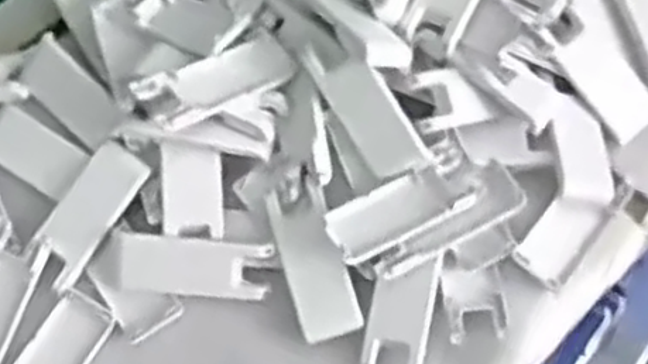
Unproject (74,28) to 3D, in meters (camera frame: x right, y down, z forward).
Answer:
(-0.174, -0.107, 0.688)

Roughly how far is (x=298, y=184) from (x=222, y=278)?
7.7 centimetres

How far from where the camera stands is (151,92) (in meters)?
0.608

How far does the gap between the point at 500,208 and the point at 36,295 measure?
0.978 feet

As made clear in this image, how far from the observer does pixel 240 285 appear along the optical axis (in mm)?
626

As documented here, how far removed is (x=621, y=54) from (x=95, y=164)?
0.361 m

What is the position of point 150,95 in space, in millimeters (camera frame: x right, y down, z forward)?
(-107, -54, 608)

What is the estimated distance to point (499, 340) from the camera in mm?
601

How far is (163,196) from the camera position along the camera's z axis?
24.83 inches

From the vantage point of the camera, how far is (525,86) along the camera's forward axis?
63.7cm

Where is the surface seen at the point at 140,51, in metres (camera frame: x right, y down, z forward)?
(-0.120, -0.086, 0.645)

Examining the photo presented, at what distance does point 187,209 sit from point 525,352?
0.234m

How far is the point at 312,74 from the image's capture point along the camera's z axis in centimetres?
62.5

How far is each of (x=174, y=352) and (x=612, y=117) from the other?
0.329m

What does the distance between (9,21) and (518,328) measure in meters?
0.416

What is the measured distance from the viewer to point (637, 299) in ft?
2.311

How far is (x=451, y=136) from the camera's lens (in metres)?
0.631

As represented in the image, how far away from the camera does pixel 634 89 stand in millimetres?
657
